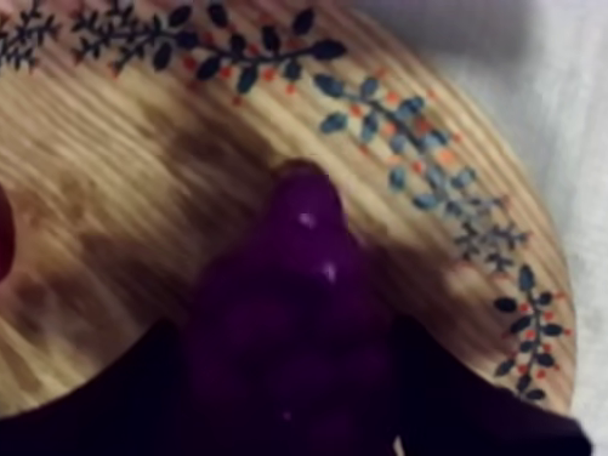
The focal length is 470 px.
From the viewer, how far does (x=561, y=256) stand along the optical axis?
0.410ft

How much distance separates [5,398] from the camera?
0.148 metres

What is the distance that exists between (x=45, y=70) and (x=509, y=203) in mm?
138

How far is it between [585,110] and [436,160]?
0.188 ft

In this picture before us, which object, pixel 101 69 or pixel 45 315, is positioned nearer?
pixel 101 69

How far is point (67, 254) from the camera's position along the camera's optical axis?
0.134 m

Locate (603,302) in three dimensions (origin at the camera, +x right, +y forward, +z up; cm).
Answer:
(10.6, 14.1, -2.6)

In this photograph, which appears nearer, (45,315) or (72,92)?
(72,92)

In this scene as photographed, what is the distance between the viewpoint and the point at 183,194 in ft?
0.421

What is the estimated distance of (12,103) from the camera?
119 millimetres

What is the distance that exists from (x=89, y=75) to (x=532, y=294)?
14.3 cm

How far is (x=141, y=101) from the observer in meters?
0.120

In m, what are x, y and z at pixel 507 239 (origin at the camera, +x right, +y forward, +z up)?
(0.058, 0.125, -0.003)

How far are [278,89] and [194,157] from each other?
29mm

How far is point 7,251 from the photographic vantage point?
0.130 meters

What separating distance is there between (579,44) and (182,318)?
15.1 cm

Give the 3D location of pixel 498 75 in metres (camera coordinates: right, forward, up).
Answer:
(0.057, 0.124, 0.044)

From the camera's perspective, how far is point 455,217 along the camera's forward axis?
12.4 cm

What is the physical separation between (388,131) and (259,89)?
0.035m

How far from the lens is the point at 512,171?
0.120m
